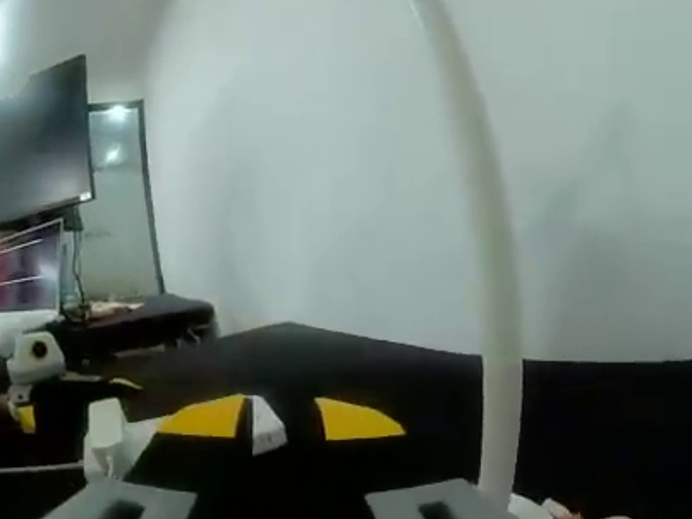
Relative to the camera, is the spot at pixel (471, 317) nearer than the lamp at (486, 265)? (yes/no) no
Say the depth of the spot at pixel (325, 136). 718 mm
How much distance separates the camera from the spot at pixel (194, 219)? 1509 mm
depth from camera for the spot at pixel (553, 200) 397 mm
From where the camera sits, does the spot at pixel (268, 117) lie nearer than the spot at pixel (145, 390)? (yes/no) no
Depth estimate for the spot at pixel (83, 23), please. 1316 mm
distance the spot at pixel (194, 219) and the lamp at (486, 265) 1565 mm
